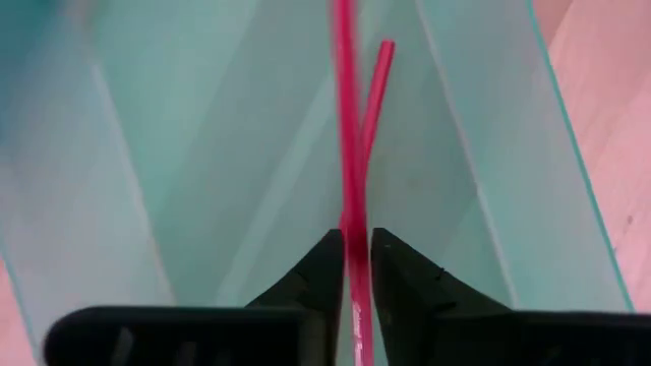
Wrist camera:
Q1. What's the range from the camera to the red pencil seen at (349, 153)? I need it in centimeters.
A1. It's roughly 16.7 cm from the lens.

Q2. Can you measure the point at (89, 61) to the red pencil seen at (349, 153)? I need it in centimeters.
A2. Around 14.6 cm.

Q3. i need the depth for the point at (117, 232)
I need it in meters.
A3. 0.172 m, roughly.

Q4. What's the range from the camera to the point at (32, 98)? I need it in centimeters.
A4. It's roughly 17.3 cm from the lens.

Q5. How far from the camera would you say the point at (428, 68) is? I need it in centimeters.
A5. I'd say 16.6 cm.

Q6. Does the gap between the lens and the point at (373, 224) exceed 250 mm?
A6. no

